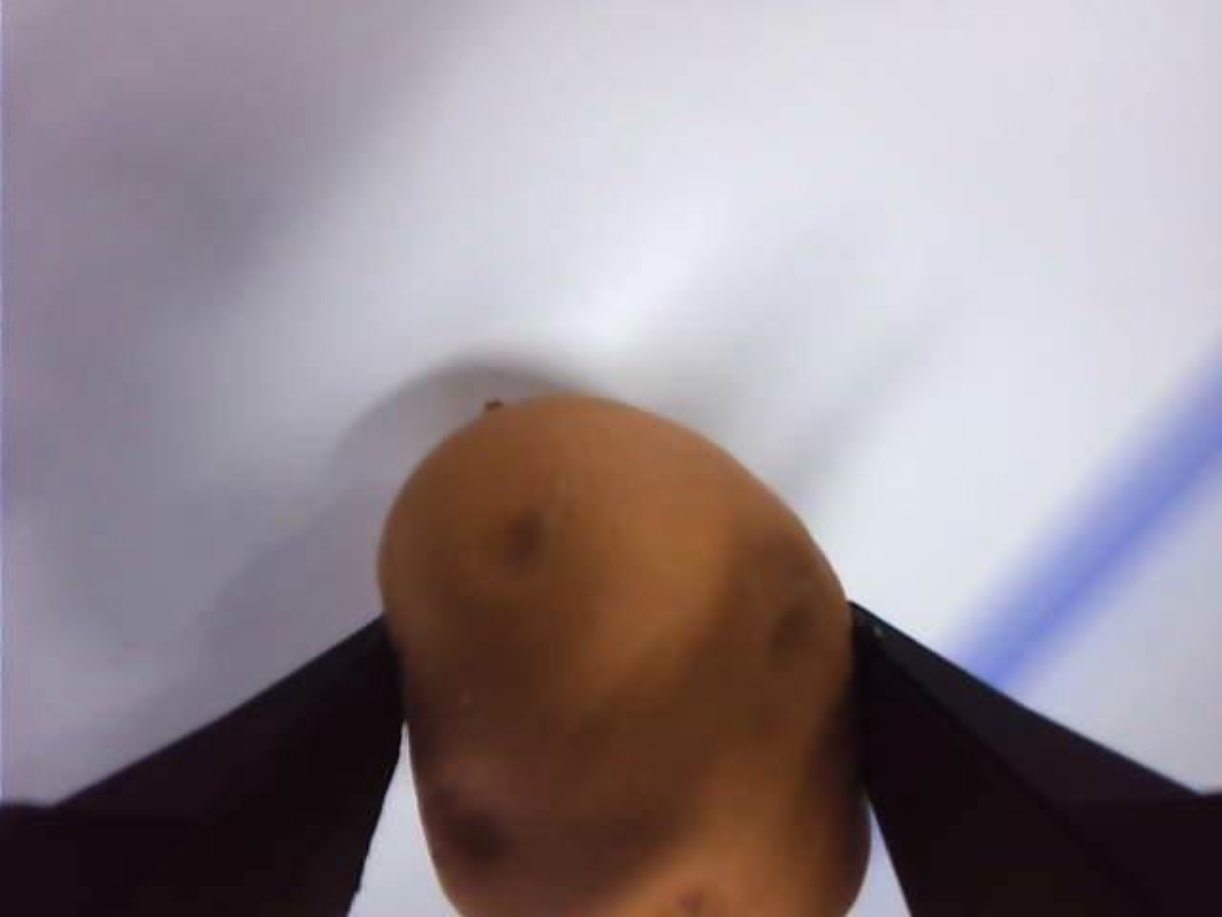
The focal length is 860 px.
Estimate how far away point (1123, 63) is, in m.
0.177
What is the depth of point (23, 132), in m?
0.136
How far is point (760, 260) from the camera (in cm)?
16.8
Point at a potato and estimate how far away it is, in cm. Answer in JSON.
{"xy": [617, 619], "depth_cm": 9.6}
